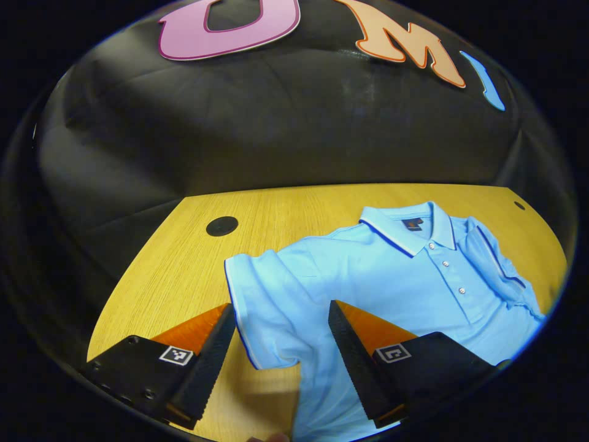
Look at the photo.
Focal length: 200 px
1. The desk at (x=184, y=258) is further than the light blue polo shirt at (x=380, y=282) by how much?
0.044 meters
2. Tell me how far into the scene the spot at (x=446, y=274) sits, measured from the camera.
0.175 meters
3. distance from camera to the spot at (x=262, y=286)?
0.187 meters
